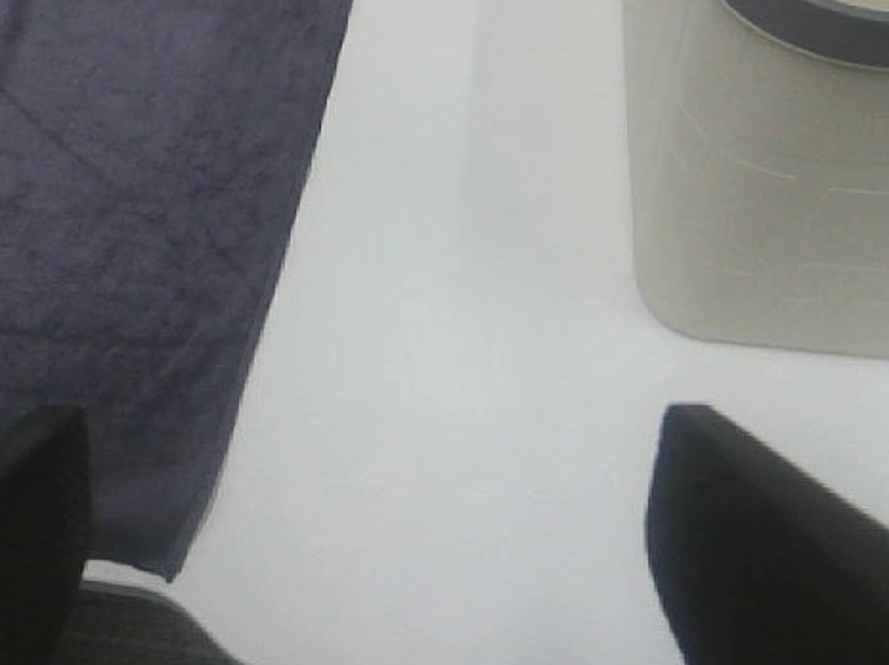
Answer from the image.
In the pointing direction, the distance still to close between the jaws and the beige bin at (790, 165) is 21.7 cm.
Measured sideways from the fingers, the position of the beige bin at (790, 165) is 15.2 cm to the right.
